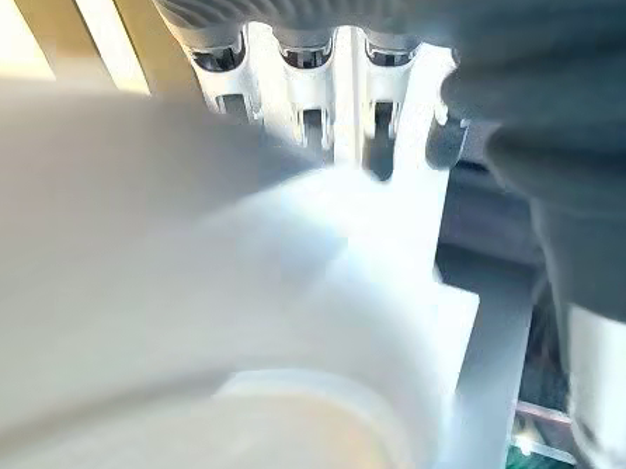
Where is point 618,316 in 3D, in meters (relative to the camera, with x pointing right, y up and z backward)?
(0.048, -0.013, -0.067)

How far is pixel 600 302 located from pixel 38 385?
0.09 metres

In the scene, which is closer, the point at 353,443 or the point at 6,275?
the point at 6,275

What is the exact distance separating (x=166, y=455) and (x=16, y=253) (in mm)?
51

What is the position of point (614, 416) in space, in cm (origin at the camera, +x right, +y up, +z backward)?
(5.4, -3.2, -7.5)

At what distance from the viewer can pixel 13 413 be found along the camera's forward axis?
7.5 centimetres

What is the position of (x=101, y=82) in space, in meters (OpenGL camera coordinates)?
(-0.045, 0.032, -0.097)

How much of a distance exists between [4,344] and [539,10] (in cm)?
9.1

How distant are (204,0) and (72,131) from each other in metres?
0.04

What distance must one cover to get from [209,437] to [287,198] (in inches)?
2.20

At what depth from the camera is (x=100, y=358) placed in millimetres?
78

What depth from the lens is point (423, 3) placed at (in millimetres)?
62

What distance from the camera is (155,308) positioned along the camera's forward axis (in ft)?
0.27

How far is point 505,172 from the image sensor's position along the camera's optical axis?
66 mm

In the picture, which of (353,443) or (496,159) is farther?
(353,443)

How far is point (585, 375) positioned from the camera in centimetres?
7.6

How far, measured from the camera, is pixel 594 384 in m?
0.07

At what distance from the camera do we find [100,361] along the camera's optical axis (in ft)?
0.26

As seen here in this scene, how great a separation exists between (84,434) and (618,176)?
9.4 cm

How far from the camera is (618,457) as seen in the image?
78mm
